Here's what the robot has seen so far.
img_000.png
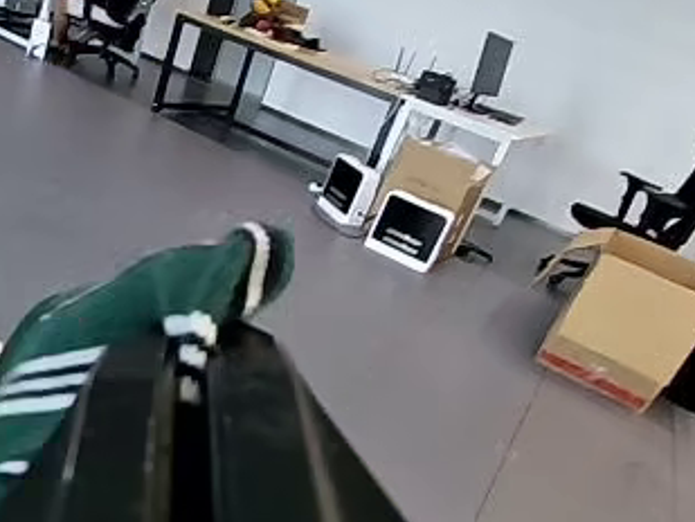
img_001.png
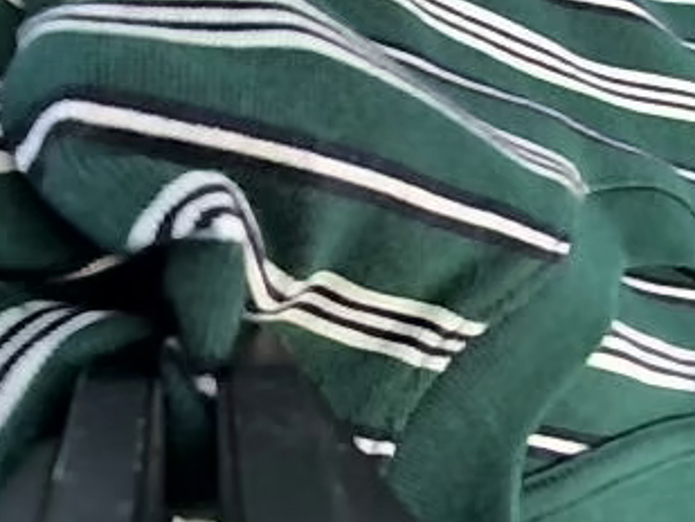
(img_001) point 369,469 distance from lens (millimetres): 69
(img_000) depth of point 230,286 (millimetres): 91
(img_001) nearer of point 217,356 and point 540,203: point 217,356
